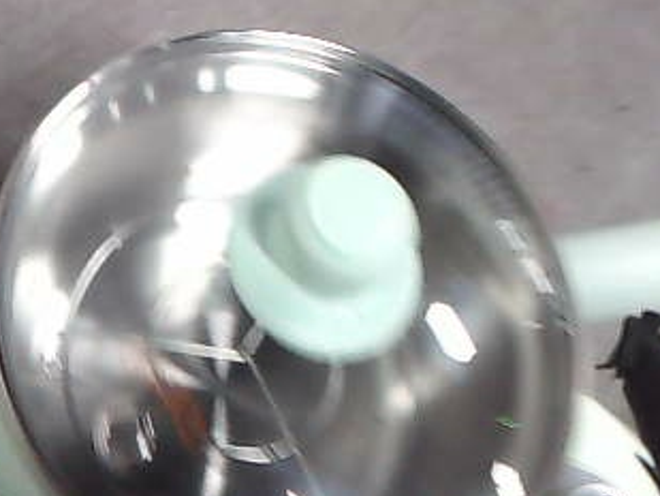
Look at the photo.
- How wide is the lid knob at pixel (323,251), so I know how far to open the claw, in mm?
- That'd be about 46 mm.
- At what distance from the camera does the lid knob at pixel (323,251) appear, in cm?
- About 21.7 cm from the camera.
